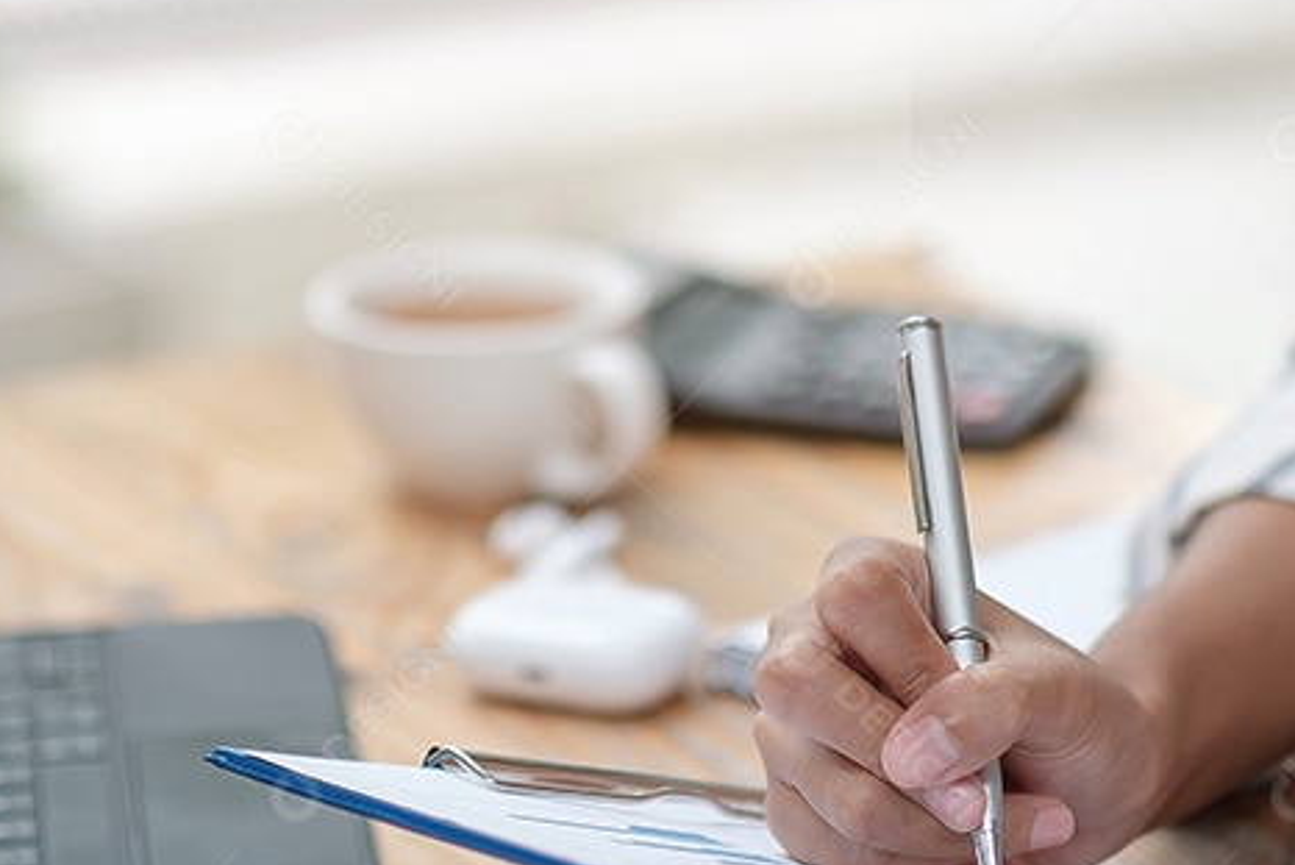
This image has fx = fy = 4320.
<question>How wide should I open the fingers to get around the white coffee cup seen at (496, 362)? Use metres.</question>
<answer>0.081 metres.</answer>
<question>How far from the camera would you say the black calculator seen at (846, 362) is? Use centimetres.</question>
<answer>133.9 centimetres.</answer>
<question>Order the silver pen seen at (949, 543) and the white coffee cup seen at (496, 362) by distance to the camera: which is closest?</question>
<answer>The silver pen.</answer>
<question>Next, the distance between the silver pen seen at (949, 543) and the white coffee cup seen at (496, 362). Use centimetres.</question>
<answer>30.2 centimetres.</answer>
